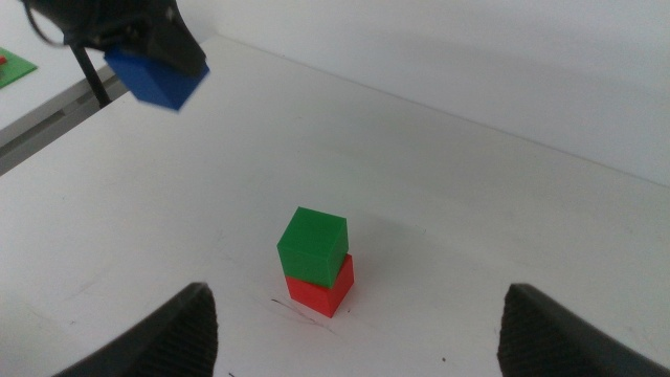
Q1. My fingers vs the green cube near (312, 246): how far apart, left to right in m?
A1. 0.026 m to the left

Q2. How far is the green cube near (312, 246) beyond where the jaws currently end, along the gripper axis in m?
A2. Approx. 0.272 m

